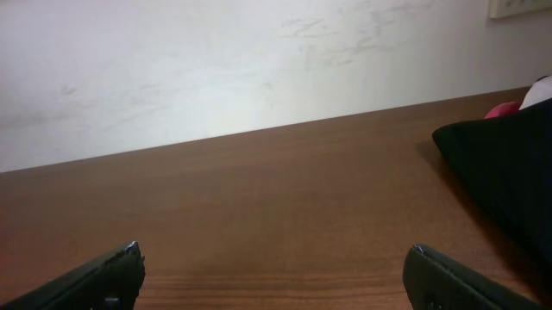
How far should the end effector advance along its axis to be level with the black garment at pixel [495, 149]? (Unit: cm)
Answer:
25.0 cm
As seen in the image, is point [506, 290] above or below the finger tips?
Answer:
below
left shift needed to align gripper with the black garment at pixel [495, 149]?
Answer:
no
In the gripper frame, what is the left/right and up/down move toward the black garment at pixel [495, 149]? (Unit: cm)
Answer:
right 27.8 cm; down 6.8 cm
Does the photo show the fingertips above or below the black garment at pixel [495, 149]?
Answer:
below
